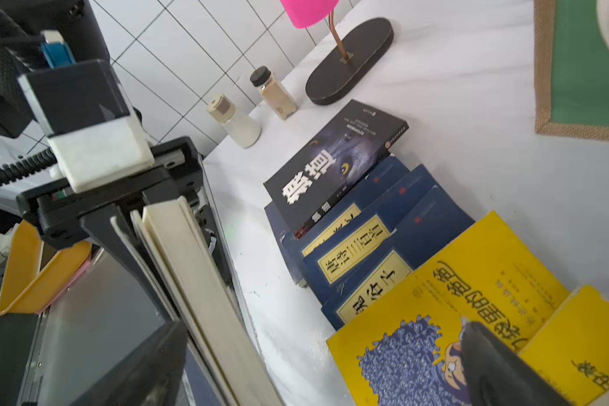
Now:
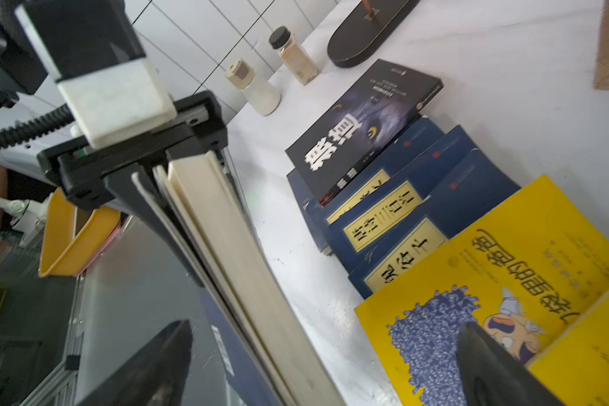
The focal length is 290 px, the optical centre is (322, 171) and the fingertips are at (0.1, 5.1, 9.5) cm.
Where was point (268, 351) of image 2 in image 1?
[225, 377]
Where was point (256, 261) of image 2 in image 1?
[220, 296]
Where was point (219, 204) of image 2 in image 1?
[188, 245]
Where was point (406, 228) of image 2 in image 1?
[375, 260]
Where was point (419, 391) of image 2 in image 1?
out of view
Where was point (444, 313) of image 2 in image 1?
[409, 342]
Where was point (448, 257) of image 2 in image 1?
[413, 288]
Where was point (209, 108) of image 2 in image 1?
[186, 152]
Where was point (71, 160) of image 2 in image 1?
[49, 201]
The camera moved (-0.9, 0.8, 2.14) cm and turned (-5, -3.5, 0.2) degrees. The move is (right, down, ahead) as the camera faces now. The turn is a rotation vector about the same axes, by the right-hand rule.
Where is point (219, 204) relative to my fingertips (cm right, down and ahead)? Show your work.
Same point in image 1: (188, 245)
Lens distortion: small, but non-square pixels can throw off triangulation
Depth by eye ≈ 10.2 cm
Right of the camera = (x - centre x) · depth / focal length = (219 - 322) · 10.2 / 290 = -3.6 cm
Down from the camera = (y - centre y) · depth / focal length = (204 - 171) · 10.2 / 290 = 1.2 cm
Offset = (right, down, depth) - fingertips = (-3.6, 1.2, 10.2) - (0.1, 5.1, 9.5) = (-3.7, -3.9, 0.7) cm
If I closed now, would that point be between the fingertips? no
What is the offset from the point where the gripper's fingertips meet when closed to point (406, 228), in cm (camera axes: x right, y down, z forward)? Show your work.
Same point in image 1: (375, 260)
Lens distortion: small
With the camera's turn undone = (375, 260) rotated by (5, 3.5, -0.2) degrees = (392, 234)
Disparity in x = 392 - 406 = -14 px
Pixels from centre = 392 - 322 = 70 px
Depth = (focal length · move right - pixels from centre · move ahead) / disparity = (290 · (-0.9) - 70 · 2.14) / (-14) = (-261 - 149.8) / (-14) = -410.8 / (-14) = 29.3 cm
Right of the camera ≈ 8.5 cm
Down from the camera ≈ 5.3 cm
Offset = (right, down, depth) - fingertips = (8.5, 5.3, 29.3) - (0.1, 5.1, 9.5) = (8.4, 0.2, 19.8) cm
If I closed now, would that point be between the fingertips? no
